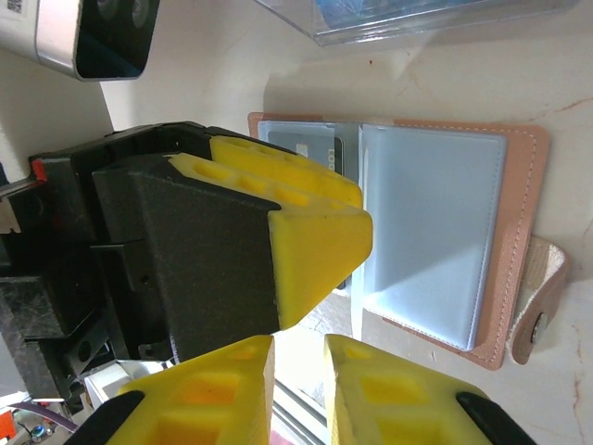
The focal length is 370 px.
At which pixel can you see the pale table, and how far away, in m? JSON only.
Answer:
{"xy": [565, 83], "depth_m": 0.115}

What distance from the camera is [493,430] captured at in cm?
5.3

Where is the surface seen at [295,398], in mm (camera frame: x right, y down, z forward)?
(0, 145, 300)

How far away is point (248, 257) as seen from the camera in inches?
3.70

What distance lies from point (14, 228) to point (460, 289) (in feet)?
0.521

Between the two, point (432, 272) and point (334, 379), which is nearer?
point (334, 379)

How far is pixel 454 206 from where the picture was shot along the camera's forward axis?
0.151 metres

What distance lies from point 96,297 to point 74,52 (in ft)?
0.222

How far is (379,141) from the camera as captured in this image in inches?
6.55

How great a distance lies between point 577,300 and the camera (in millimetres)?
130

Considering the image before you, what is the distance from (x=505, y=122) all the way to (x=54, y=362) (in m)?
0.165

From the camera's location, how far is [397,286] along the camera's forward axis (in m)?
0.178

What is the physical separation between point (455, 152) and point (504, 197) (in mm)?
25

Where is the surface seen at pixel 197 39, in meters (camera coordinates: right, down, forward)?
(-0.067, -0.127, 0.250)

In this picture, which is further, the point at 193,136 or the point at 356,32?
the point at 356,32

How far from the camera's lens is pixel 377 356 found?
7.7 centimetres

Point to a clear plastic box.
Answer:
(417, 19)

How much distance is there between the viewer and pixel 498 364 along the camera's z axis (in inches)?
6.17

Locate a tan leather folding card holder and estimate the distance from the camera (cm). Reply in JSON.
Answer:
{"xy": [523, 185], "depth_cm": 13.0}

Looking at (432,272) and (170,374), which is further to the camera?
(432,272)
